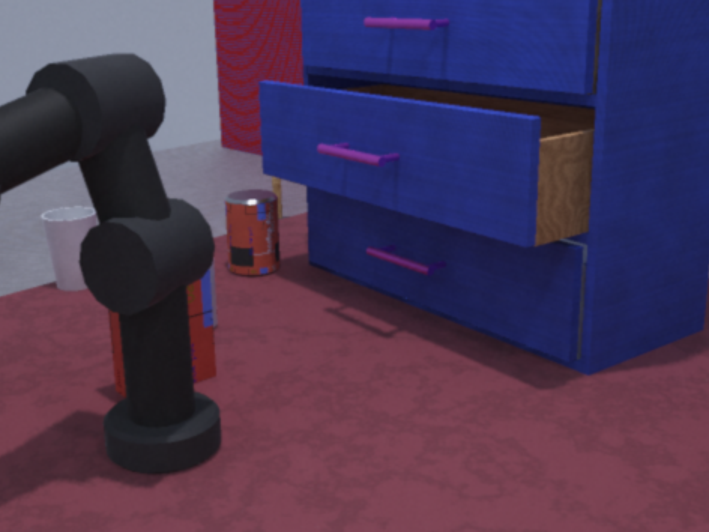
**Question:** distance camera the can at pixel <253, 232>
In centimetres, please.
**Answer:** The z-distance from the camera to the can at pixel <253, 232> is 127.4cm.

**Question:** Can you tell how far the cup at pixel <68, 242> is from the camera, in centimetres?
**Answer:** By my estimate, the cup at pixel <68, 242> is 122.2cm from the camera.

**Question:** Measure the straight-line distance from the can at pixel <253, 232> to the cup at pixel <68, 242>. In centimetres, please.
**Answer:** The distance separating the can at pixel <253, 232> and the cup at pixel <68, 242> is roughly 24.9cm.

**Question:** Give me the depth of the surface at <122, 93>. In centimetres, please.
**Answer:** From the viewpoint of this photo, the surface at <122, 93> is 73.0cm away.

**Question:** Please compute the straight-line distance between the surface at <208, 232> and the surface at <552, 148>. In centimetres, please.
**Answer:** Straight-line distance, the surface at <208, 232> to the surface at <552, 148>: 33.4cm.

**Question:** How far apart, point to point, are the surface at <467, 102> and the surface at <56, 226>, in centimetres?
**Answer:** The surface at <467, 102> and the surface at <56, 226> are 56.2cm apart.

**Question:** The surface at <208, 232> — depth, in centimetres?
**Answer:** The z-distance from the camera to the surface at <208, 232> is 79.6cm.

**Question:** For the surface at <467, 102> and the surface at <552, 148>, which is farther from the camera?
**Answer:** Of the surface at <467, 102> and the surface at <552, 148>, the camera is farther from the surface at <467, 102>.

